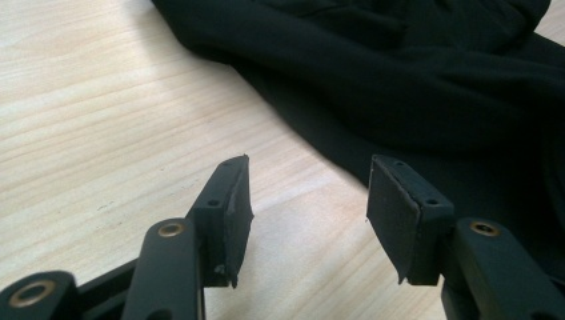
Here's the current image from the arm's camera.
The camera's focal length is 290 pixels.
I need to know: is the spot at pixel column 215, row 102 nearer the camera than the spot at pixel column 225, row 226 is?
No
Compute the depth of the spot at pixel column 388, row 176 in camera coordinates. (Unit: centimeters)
8.8 centimeters
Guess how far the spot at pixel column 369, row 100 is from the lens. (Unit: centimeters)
15.5 centimeters
